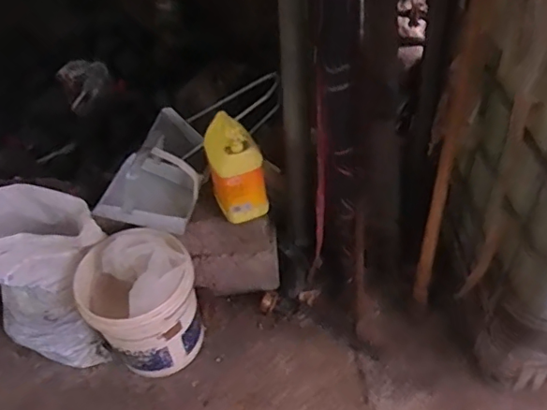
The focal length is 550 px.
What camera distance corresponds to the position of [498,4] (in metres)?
1.219

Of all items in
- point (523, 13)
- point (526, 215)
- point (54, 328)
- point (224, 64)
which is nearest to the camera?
point (523, 13)

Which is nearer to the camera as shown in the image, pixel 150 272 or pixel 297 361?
pixel 150 272

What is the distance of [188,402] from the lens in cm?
157.2

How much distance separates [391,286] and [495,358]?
371 millimetres

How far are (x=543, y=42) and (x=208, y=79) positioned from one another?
1221mm

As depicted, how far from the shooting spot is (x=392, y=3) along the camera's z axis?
1419 millimetres

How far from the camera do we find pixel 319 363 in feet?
5.349

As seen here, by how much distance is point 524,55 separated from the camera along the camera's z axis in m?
1.102

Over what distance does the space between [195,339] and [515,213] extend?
3.170ft

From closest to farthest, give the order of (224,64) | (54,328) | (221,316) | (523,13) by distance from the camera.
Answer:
1. (523,13)
2. (54,328)
3. (221,316)
4. (224,64)

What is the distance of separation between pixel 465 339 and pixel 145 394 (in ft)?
3.122

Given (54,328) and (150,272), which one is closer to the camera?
(150,272)

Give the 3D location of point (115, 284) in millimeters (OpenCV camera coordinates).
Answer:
(-439, 220, 1517)

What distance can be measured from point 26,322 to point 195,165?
0.708 metres

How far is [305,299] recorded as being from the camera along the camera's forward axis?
1.743 meters

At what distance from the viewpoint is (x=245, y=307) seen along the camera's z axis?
1775 millimetres

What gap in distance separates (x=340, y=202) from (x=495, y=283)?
500mm

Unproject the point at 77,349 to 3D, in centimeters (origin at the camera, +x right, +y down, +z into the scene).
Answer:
(-59.2, 43.6, 164.7)

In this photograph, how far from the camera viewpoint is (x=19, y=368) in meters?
1.665

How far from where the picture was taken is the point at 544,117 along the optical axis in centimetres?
108.6

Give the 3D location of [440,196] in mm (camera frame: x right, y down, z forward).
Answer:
(451, -24, 1468)

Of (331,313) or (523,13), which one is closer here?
(523,13)
